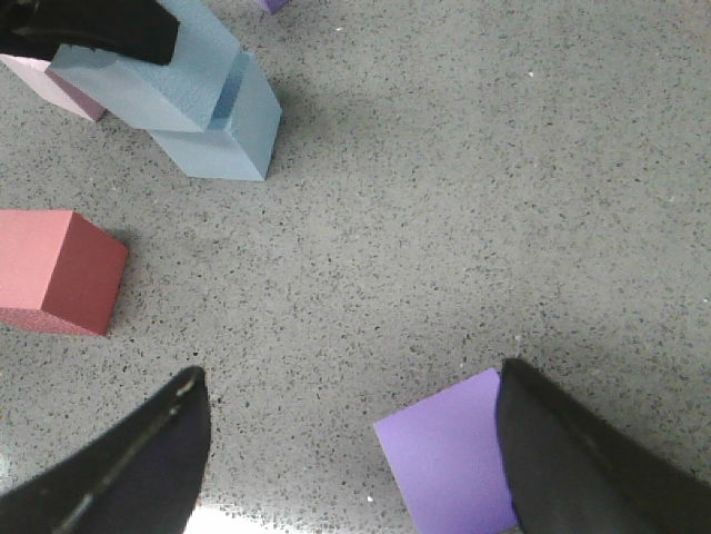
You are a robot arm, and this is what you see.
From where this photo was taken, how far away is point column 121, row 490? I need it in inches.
Roughly 3 in from the viewpoint.
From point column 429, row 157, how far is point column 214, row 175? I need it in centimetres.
I'd say 15 cm.
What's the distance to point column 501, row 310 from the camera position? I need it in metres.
Estimated at 0.32 m.
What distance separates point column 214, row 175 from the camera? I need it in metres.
The camera is 0.39 m from point column 214, row 175.
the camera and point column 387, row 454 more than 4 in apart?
yep
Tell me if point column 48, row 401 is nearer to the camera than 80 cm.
yep
